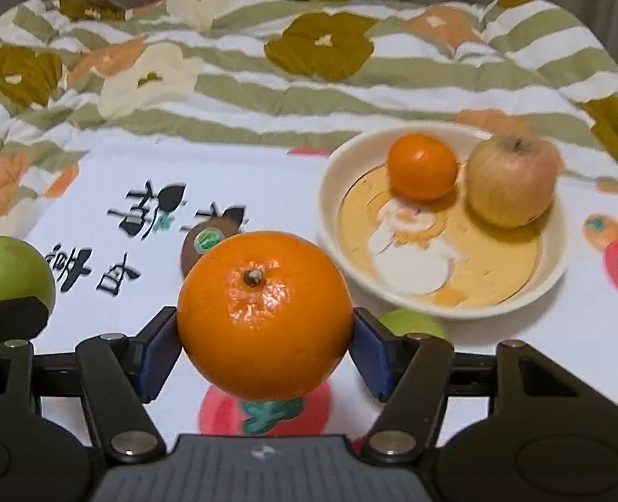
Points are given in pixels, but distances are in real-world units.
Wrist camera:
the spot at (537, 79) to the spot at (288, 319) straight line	85 cm
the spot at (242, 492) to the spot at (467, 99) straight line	82 cm
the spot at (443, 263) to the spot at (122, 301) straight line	24 cm
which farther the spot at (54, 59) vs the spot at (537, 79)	The spot at (54, 59)
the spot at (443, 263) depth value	31 cm
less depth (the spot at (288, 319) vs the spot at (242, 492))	The spot at (242, 492)
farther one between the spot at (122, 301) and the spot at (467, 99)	The spot at (467, 99)
